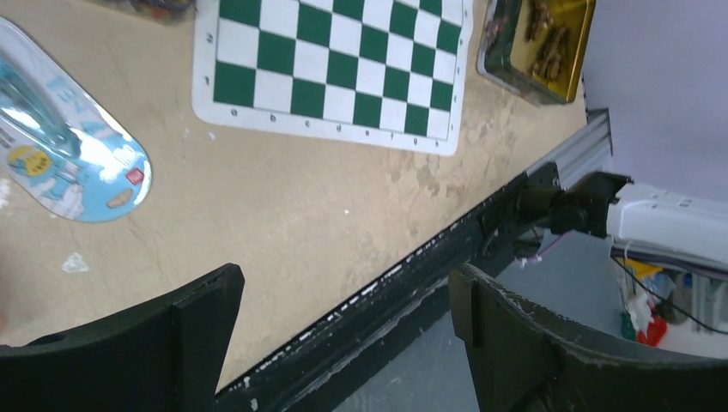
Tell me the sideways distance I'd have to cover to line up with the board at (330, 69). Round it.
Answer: 3 cm to the left
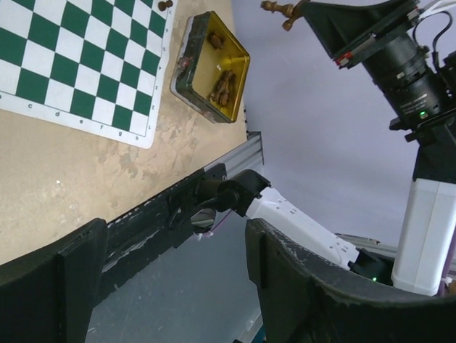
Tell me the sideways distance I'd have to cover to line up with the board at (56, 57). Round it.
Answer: 18 cm to the left
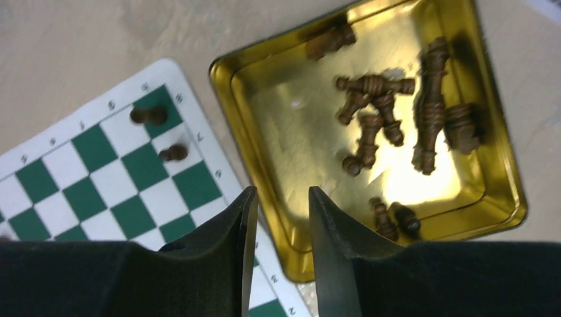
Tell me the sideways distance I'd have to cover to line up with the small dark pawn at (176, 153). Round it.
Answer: 9 cm to the left
